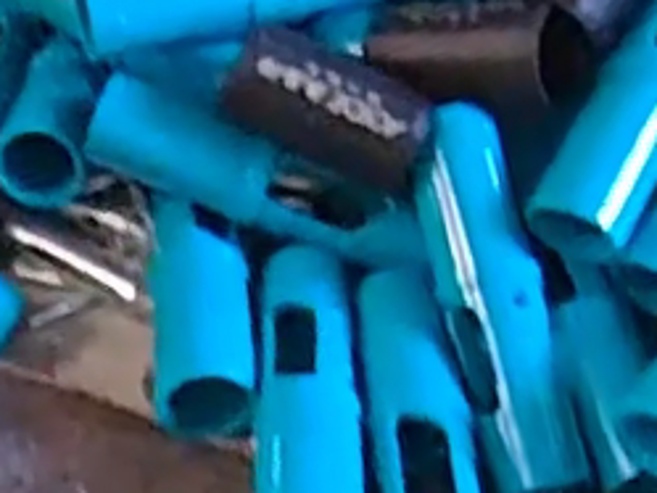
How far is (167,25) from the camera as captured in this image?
47.8 centimetres

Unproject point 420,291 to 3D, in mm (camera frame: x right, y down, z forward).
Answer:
(28, 14, 467)

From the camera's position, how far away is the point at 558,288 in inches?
18.38

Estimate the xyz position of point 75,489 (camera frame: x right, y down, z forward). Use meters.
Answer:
(-0.074, 0.071, 0.445)

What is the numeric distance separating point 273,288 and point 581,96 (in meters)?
0.112

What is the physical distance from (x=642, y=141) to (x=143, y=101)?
15.3 cm

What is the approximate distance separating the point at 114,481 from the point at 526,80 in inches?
6.78

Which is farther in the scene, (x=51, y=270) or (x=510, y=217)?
(x=51, y=270)

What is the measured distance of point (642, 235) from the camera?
455 mm

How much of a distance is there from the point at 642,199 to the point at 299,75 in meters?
0.109

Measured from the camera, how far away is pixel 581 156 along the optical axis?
0.460 metres

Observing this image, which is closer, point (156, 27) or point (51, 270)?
point (156, 27)

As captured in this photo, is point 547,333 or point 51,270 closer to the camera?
point 547,333

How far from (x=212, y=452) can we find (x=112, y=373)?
6.5 cm

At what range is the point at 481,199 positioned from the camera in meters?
0.465

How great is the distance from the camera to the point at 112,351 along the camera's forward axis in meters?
0.518

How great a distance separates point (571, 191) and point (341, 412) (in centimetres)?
9.6

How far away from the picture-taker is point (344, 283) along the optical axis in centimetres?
47.8

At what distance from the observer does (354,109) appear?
1.508 ft

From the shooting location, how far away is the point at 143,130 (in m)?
0.478

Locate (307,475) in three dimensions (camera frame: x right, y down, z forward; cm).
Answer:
(-0.6, 6.3, 41.8)
